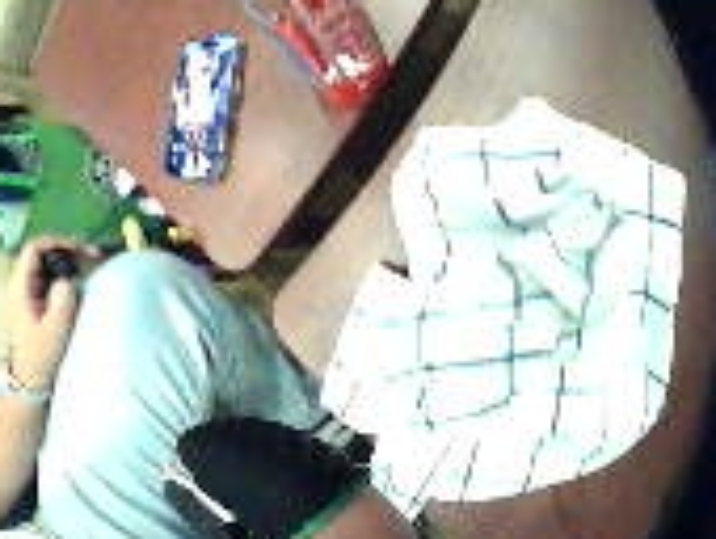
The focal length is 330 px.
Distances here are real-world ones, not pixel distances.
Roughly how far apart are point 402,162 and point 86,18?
1.663ft

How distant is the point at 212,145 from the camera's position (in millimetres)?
270

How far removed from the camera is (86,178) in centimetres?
47.1

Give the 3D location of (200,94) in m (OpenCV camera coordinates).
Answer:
(-0.132, -0.172, 0.266)

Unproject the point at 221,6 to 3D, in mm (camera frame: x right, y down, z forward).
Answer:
(-103, -277, 266)

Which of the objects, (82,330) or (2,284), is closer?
(82,330)

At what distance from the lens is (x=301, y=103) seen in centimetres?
26.7

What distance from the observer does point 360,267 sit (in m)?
0.263

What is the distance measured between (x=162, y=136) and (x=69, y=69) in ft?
0.886

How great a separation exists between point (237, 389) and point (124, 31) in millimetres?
490

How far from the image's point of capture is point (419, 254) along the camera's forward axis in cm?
22.8

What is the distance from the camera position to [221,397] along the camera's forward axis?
0.322 meters

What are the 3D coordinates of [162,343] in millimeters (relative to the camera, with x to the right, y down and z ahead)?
(-169, 70, 255)

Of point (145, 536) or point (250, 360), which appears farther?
point (250, 360)

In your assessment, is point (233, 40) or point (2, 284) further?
point (2, 284)

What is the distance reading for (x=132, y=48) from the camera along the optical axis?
0.290 m

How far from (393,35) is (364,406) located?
0.277 metres

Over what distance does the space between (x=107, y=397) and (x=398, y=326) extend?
25.0 cm

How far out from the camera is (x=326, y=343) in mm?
273

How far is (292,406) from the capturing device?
0.492m

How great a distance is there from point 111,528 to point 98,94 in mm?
543
